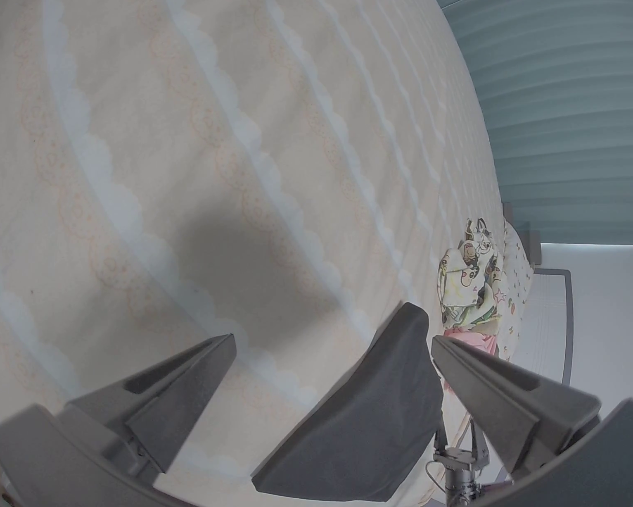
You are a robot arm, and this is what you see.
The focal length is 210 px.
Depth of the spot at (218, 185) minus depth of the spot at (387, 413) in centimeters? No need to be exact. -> roughly -9 cm
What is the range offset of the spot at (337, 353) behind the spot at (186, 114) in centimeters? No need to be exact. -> roughly 8 cm
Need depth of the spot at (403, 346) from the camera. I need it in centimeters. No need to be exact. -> roughly 19 cm
